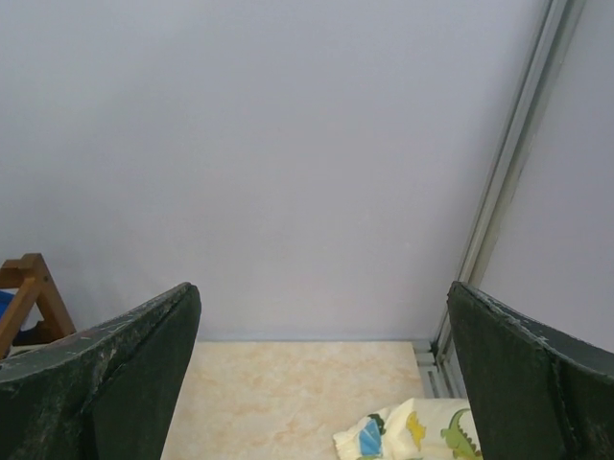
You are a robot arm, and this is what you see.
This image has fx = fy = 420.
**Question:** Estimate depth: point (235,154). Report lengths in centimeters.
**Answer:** Point (235,154) sits about 57.3 centimeters away.

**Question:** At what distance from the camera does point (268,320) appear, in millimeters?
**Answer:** Point (268,320) sits about 761 millimeters away.

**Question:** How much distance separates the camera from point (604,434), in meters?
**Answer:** 0.061 meters from the camera.

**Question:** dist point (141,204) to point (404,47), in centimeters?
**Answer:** Straight line: 42.2 centimeters.

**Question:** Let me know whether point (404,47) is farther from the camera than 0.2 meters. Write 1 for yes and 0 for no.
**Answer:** 1

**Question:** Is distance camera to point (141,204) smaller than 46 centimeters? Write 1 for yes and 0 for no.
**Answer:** 0

